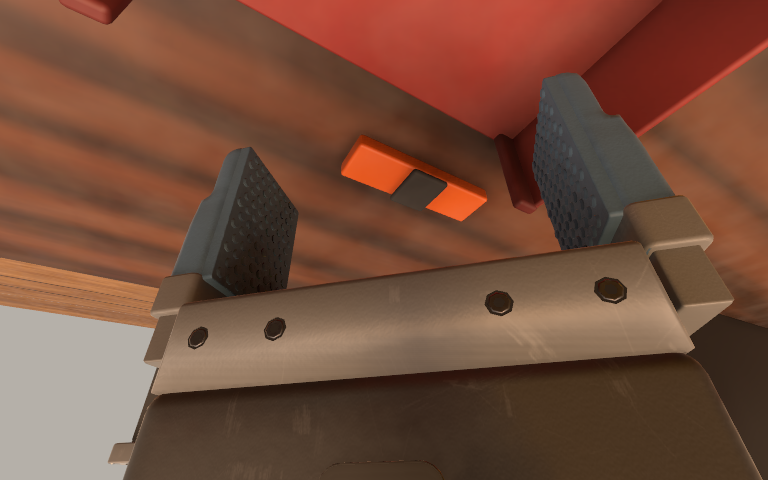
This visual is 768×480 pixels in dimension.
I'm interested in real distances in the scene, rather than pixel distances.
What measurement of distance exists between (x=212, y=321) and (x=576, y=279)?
0.072 m

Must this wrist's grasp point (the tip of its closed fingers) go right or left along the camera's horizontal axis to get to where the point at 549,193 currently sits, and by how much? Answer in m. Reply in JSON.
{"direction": "right", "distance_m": 0.048}

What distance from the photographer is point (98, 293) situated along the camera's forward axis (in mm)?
2027

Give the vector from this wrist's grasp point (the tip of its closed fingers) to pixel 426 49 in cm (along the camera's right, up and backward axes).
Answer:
(1.3, 5.1, -2.3)

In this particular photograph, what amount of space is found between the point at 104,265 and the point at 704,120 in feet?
1.395

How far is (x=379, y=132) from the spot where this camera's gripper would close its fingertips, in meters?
0.067

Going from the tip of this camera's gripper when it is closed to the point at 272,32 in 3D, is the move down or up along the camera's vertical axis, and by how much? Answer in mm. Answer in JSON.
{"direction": "up", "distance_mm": 56}

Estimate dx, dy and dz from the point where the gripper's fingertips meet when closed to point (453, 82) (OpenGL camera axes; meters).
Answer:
(0.027, 0.043, -0.035)

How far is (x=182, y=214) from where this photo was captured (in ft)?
0.795

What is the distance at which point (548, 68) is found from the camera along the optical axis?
15.8 centimetres

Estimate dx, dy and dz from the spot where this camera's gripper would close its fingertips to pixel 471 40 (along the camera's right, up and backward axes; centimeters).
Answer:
(3.2, 5.4, -2.0)

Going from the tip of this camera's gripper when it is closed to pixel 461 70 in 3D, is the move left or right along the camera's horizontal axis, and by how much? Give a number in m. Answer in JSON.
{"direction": "right", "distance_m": 0.030}

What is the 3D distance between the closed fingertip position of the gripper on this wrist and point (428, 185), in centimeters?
7.8

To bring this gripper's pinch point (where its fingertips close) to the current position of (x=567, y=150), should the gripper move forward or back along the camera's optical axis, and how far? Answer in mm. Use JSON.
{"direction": "back", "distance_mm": 38}

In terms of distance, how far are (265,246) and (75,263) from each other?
27.5cm

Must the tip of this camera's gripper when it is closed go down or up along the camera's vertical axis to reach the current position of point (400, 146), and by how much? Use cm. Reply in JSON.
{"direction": "up", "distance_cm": 2.2}

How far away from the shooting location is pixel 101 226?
25.2cm

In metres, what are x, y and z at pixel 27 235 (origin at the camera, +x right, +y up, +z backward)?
(-0.262, 0.003, -0.259)

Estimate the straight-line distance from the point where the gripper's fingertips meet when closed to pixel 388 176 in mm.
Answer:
74

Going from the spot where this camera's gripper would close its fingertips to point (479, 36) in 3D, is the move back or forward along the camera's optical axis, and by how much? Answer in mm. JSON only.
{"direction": "forward", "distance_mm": 19}
